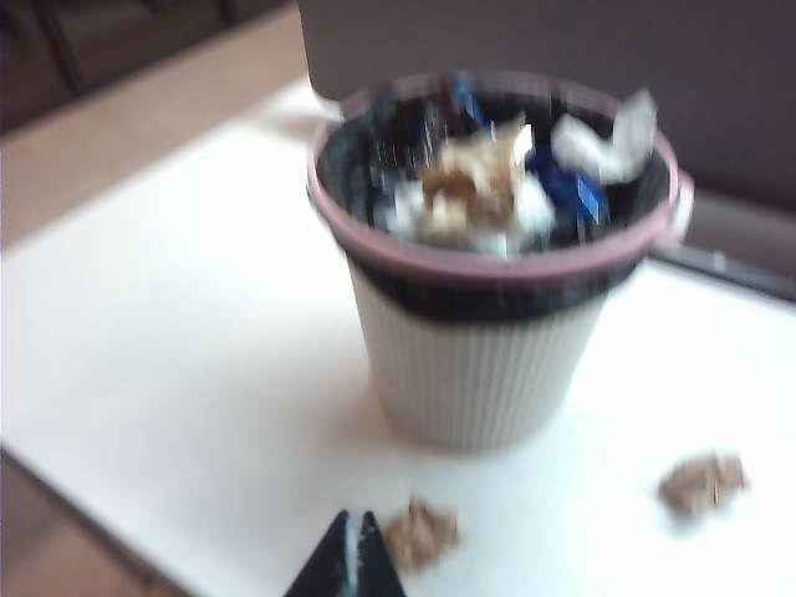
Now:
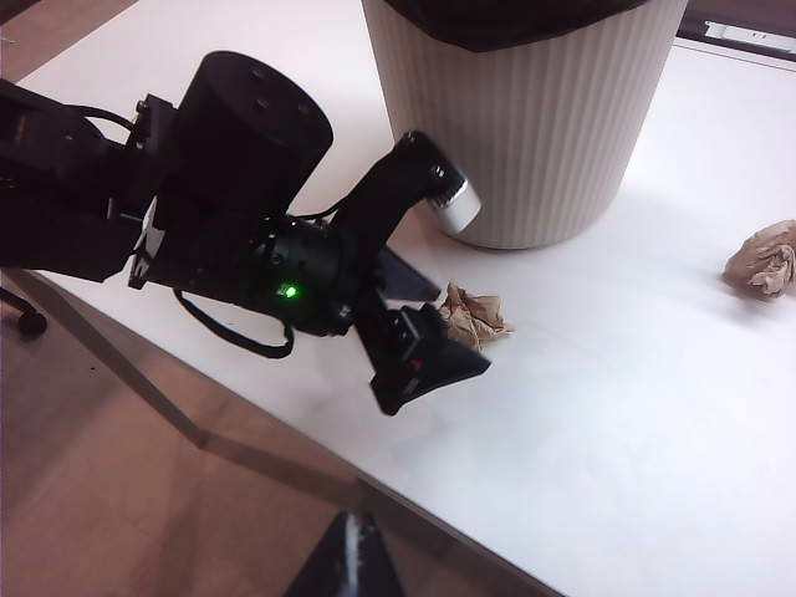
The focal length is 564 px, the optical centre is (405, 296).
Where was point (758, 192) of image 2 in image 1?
[685, 407]
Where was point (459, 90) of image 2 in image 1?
[424, 344]
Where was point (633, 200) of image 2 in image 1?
[577, 408]
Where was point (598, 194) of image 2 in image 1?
[546, 412]
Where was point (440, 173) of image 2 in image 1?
moved
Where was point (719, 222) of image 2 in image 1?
[652, 435]
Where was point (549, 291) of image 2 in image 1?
[502, 500]
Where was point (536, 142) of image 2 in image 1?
[490, 384]
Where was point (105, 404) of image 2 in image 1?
[45, 539]
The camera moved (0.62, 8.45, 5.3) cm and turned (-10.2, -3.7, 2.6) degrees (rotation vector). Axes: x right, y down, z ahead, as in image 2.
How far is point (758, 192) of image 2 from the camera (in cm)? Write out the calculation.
In image 1: (685, 407)
Lens distortion: small
Without the rotation = (685, 407) rotated by (10.2, 3.7, -2.6) degrees = (729, 293)
Disparity in y = 293 - 192 = 101 px
Pixels from centre = 293 - 296 = -3 px
Depth = (focal length × move down - pixels from centre × move ahead) / disparity = (564 × 8.45 - (-3) × 5.3) / 101 = (4765.8 - (-15.9)) / 101 = 4781.7 / 101 = 47.3 cm
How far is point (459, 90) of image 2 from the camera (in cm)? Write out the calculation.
In image 1: (424, 344)
Lens distortion: small
Without the rotation = (424, 344) rotated by (10.2, 3.7, -2.6) degrees = (461, 242)
Disparity in y = 242 - 90 = 152 px
Pixels from centre = 242 - 296 = -54 px
Depth = (focal length × move down - pixels from centre × move ahead) / disparity = (564 × 8.45 - (-54) × 5.3) / 152 = (4765.8 - (-286.2)) / 152 = 5052 / 152 = 33.2 cm
